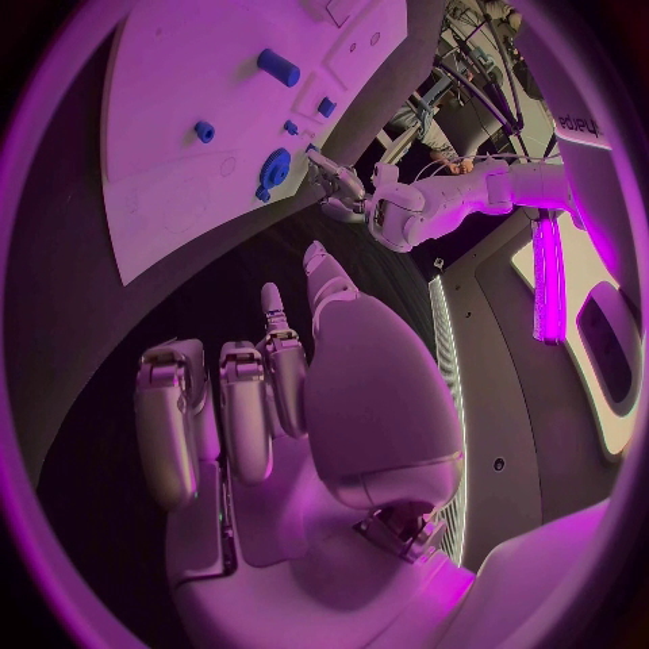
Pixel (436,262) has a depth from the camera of 2.504 m.
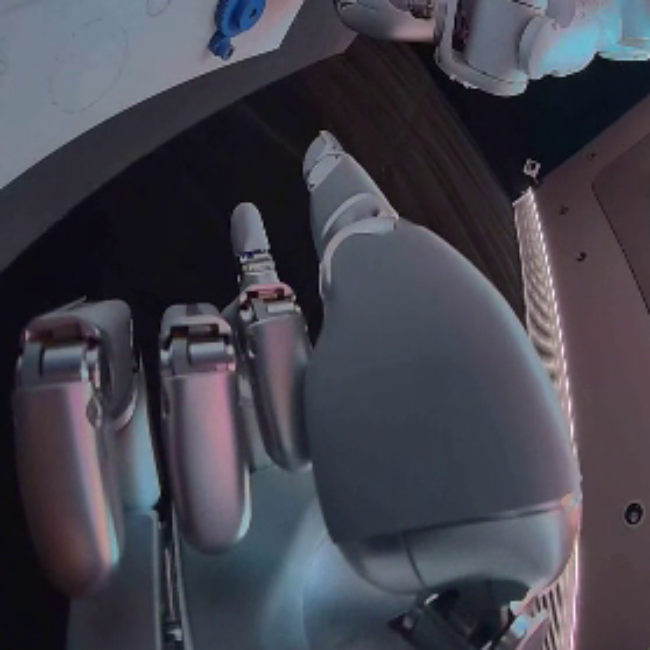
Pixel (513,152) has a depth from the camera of 2.352 m.
